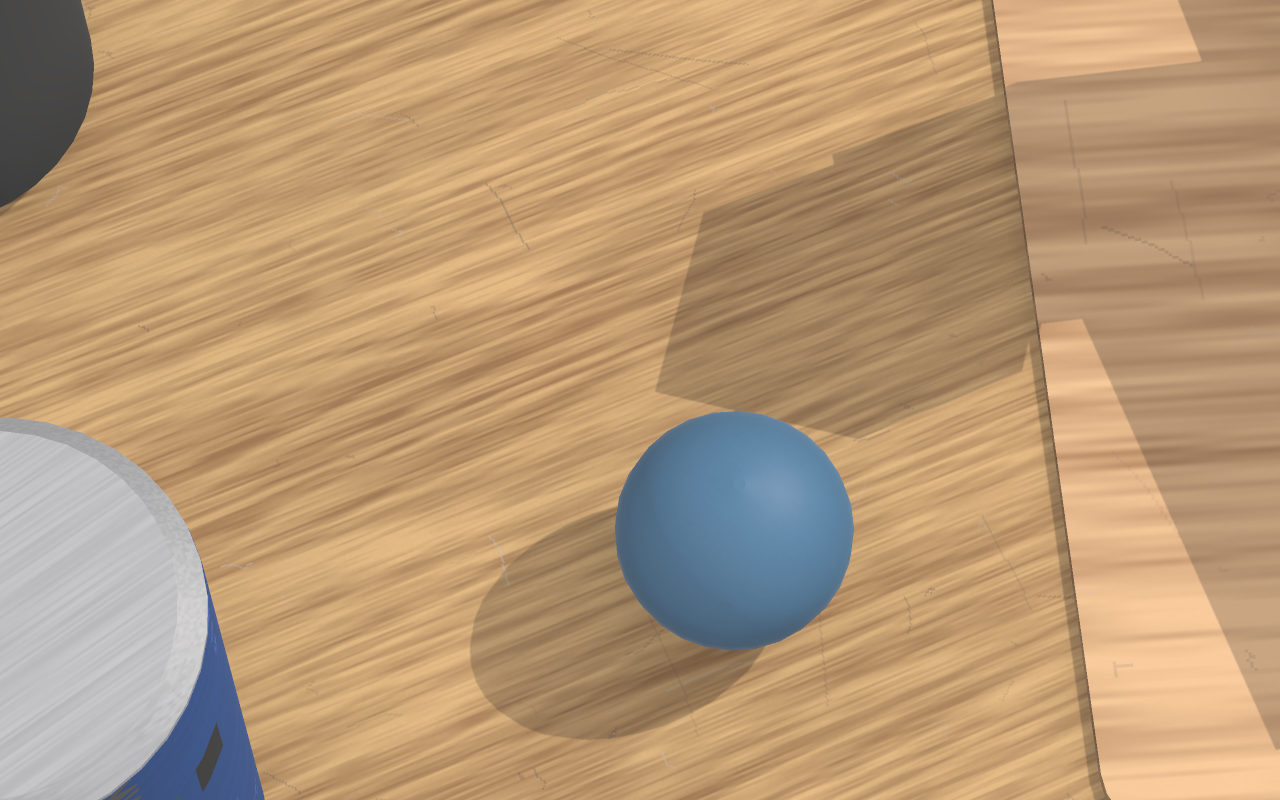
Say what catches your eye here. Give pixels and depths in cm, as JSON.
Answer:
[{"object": "ball", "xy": [734, 530], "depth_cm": 60.3}]

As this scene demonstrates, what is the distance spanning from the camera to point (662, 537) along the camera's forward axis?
1.993 feet

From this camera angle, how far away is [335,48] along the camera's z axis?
0.69 m

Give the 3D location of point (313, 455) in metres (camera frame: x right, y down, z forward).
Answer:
(-0.061, 0.010, 0.652)

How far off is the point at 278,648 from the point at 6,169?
0.10 metres

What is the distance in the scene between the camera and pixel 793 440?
2.017 feet

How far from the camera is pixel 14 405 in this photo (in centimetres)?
65.6

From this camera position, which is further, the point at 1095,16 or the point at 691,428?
the point at 1095,16

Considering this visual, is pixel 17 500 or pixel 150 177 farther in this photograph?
pixel 150 177

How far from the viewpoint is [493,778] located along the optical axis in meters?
0.63

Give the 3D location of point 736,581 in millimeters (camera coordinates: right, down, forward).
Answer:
(17, 32, 605)

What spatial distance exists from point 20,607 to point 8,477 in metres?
0.02

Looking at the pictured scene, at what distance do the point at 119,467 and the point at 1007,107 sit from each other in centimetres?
23.2

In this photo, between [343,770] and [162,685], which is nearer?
[162,685]

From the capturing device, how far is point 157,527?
515mm

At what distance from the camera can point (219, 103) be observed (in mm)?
683

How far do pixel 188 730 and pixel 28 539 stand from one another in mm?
37

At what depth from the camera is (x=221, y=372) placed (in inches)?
25.95
